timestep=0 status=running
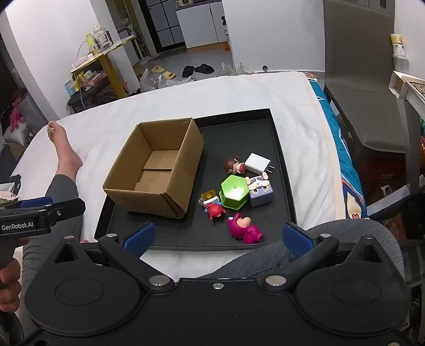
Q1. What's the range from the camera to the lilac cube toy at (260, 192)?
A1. The camera is 0.351 m from the lilac cube toy at (260, 192).

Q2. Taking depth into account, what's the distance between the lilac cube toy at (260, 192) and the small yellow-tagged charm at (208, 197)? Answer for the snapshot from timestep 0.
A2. That's roughly 0.099 m.

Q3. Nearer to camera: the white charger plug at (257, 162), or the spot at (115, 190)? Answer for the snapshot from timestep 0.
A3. The spot at (115, 190).

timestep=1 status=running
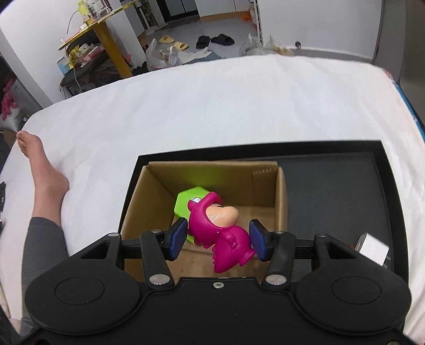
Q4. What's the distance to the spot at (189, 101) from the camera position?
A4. About 0.434 m from the camera.

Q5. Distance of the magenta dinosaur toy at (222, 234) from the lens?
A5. Estimated at 0.125 m.

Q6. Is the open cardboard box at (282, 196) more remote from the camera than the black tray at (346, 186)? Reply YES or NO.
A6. NO

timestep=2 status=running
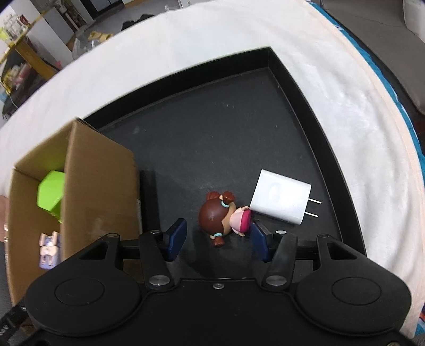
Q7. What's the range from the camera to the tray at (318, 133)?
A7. Depth: 0.161 m.

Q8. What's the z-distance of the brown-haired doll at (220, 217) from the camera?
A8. Close to 0.153 m.

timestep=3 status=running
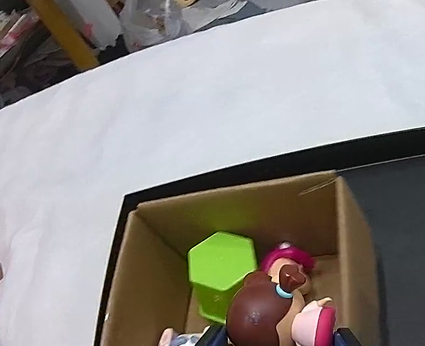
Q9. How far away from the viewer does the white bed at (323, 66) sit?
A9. I'd estimate 0.477 m.

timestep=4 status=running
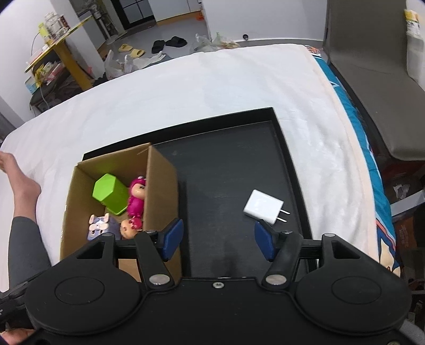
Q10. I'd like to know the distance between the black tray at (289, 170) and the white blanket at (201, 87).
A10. About 0.299 m apart.

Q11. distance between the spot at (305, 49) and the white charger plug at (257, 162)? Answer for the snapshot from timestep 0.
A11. 1.497 m

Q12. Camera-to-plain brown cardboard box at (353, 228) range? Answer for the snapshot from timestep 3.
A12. The camera is 0.218 m from the plain brown cardboard box at (353, 228).

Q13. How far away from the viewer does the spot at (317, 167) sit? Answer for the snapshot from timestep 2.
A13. Estimated at 0.177 m.

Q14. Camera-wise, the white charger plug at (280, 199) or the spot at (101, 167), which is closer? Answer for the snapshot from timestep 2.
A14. The spot at (101, 167) is nearer.

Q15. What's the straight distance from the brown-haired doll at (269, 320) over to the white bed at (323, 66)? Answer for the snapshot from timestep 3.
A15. It comes to 0.416 m.

